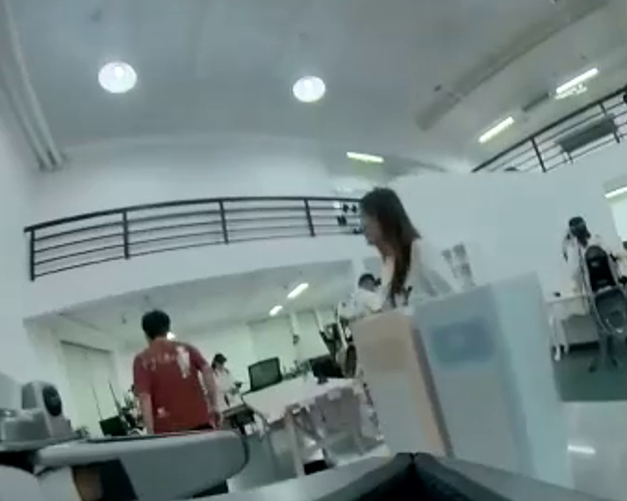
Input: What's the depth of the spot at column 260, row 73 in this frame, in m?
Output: Approximately 5.15 m.
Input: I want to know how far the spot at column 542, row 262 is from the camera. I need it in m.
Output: Approximately 2.81 m.
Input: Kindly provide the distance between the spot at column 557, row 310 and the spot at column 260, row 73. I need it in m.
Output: Approximately 6.08 m.
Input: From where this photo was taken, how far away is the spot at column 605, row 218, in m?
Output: Approximately 2.12 m.
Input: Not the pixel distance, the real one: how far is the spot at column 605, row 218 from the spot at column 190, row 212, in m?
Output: Approximately 5.81 m.
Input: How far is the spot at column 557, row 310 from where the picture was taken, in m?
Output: Approximately 2.33 m.
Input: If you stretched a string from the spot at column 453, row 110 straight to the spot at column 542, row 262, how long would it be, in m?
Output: Approximately 5.52 m.
